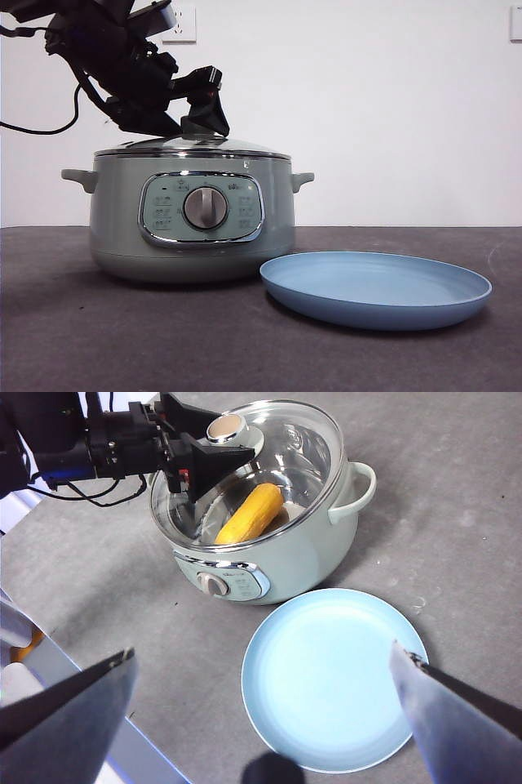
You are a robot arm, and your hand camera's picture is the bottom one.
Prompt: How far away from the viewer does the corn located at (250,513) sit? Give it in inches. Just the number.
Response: 18.2

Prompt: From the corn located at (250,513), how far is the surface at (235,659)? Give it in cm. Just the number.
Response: 18.5

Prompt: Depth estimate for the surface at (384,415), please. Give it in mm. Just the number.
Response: 618

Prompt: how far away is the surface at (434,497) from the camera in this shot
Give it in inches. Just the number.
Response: 19.8

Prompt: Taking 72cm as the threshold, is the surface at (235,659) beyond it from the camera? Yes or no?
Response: No.

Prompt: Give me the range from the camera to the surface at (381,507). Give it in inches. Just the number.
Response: 20.5

